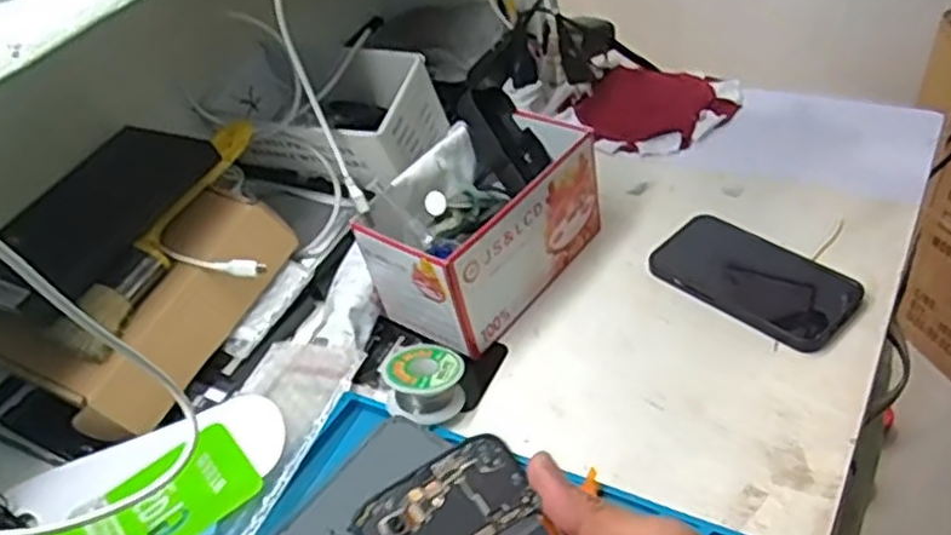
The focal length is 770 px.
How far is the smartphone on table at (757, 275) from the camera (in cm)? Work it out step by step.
Edges: (666, 240), (846, 325)
True size ~ 15.0 cm
Size in the image = sqrt((846 - 666)**2 + (325 - 240)**2) = 199 px
Depth = focal length * true size / size in the image = 770 * 15.0 / 199 = 58.0 cm
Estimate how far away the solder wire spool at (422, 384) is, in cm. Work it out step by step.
Edges: (378, 370), (465, 370)
True size ~ 6.0 cm
Size in the image = 465 - 378 = 87 px
Depth = focal length * true size / size in the image = 770 * 6.0 / 87 = 53.1 cm
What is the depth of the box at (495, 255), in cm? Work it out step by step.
Edges: (577, 128), (394, 323)
True size ~ 20.5 cm
Size in the image = sqrt((577 - 394)**2 + (323 - 128)**2) = 267 px
Depth = focal length * true size / size in the image = 770 * 20.5 / 267 = 59.1 cm
